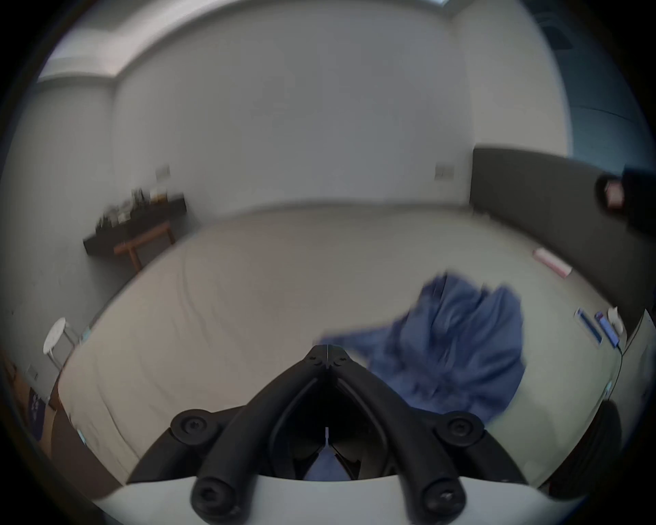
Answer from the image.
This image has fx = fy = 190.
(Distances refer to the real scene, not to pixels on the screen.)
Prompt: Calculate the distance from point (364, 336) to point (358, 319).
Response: 2.2 inches

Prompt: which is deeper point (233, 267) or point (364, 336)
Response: point (233, 267)

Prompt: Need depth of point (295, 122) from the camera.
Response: 40.3 inches

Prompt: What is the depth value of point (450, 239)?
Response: 27.4 inches

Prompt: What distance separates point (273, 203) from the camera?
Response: 50.8 inches

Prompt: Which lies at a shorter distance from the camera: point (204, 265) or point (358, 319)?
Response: point (358, 319)

